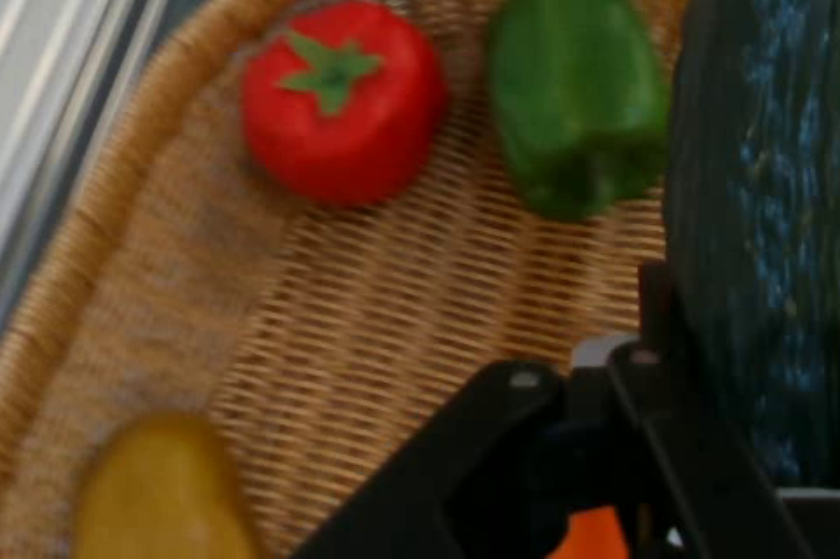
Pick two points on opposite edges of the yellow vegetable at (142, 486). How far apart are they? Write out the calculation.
Actual size ≈ 4.8 cm
Edge pixels: (81, 486), (236, 486)
Size in the image = 236 − 81 = 155 px
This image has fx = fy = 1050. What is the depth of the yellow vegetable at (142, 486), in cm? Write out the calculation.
Distance = focal length × actual size / size in the image = 1050 × 4.8 / 155 = 32.5 cm
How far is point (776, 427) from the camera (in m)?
0.148
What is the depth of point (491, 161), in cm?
43.5
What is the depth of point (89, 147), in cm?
51.6
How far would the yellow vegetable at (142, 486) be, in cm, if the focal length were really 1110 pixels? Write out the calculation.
Distance = focal length × actual size / size in the image = 1110 × 4.8 / 155 = 34.4 cm
